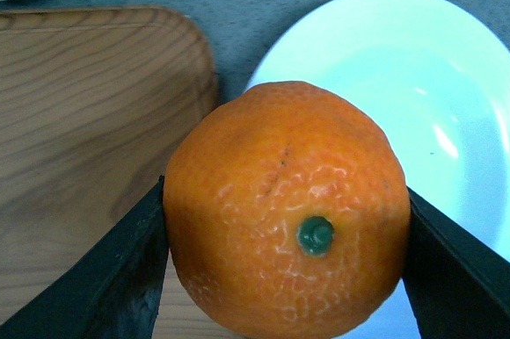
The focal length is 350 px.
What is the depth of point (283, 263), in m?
0.074
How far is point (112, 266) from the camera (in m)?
0.067
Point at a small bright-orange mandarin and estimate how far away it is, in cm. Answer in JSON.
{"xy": [287, 199], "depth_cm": 7.4}
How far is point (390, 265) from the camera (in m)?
0.082
